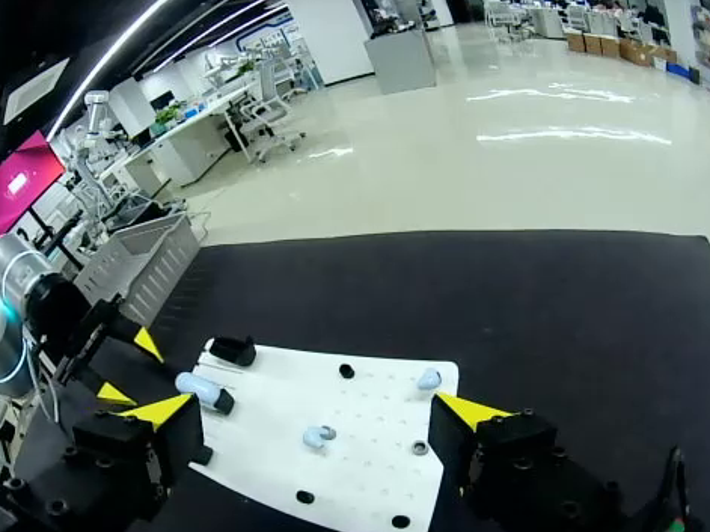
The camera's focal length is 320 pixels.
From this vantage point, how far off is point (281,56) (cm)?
425.3
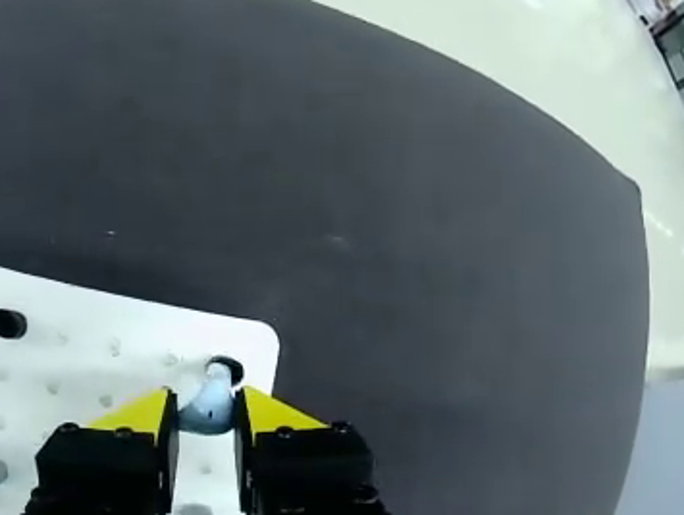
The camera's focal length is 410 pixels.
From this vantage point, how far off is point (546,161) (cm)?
26.7
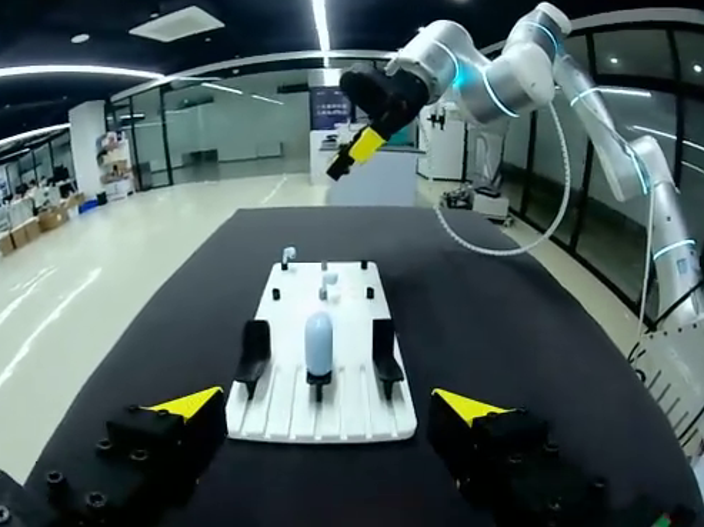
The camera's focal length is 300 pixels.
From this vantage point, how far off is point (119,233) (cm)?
277.9
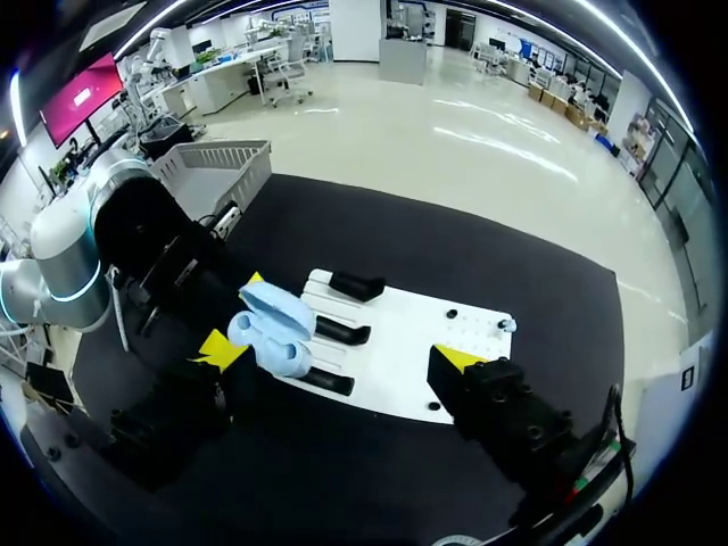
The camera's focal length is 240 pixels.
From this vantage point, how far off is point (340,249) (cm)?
35.8
